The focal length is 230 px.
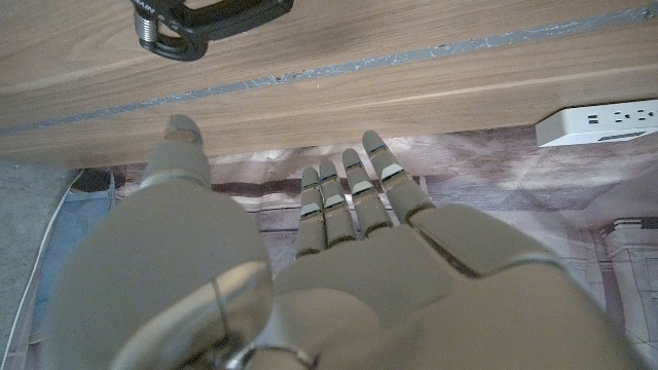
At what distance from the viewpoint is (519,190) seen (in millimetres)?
470

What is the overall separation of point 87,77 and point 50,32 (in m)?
0.077

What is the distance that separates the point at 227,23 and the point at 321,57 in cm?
10.8

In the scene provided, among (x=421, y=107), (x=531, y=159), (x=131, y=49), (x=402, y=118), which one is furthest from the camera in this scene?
(x=531, y=159)

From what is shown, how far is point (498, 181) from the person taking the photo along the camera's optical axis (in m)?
0.481

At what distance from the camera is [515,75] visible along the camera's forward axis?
1.018 feet

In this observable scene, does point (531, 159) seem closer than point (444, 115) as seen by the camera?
No

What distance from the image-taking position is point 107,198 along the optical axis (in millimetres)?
648

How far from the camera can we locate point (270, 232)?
1.702 feet

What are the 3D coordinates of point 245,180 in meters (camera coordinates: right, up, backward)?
(-0.198, 0.025, -0.574)

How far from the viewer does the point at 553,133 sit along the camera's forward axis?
0.425 m

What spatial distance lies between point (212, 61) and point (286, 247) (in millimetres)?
347

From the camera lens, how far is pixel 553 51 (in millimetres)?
269

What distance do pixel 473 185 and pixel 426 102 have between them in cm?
23.7

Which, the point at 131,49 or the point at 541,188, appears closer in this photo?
the point at 131,49

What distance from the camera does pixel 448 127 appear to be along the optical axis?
0.483m

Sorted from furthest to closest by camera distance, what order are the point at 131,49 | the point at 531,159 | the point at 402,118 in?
the point at 531,159 > the point at 402,118 > the point at 131,49

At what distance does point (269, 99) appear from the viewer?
0.356 metres

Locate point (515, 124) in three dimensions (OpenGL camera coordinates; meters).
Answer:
(0.398, 0.127, -0.476)

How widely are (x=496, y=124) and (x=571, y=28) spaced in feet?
0.843

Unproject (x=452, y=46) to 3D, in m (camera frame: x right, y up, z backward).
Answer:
(0.145, 0.149, -0.257)

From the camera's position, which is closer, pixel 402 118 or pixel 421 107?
pixel 421 107

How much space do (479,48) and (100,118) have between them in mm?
588
